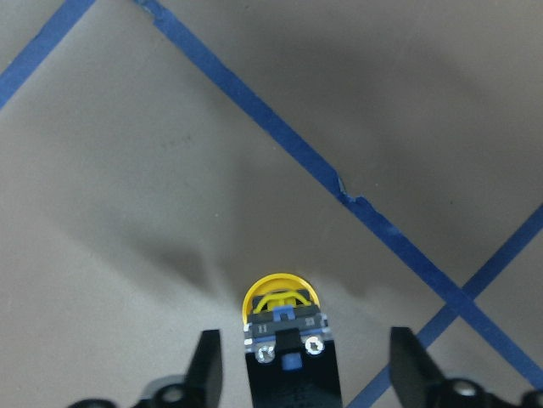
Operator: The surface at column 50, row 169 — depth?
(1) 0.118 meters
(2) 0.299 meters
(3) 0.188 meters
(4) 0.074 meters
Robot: (3) 0.188 meters
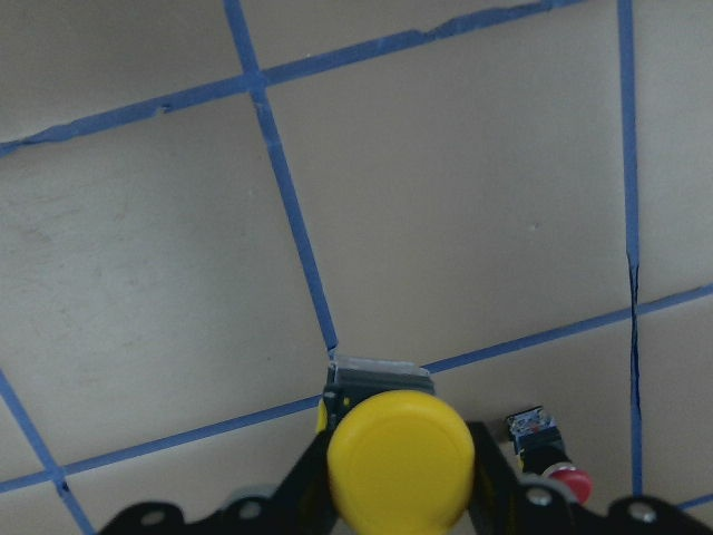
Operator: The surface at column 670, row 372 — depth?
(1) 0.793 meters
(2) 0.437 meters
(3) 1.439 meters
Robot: (2) 0.437 meters
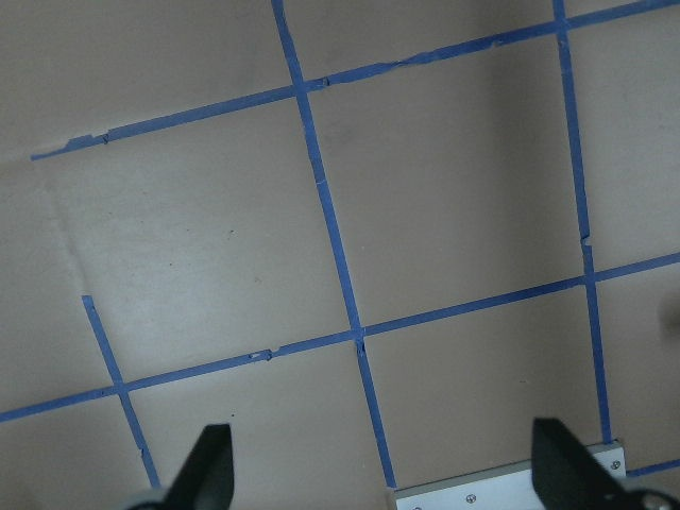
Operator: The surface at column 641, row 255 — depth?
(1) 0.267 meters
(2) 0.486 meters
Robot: (2) 0.486 meters
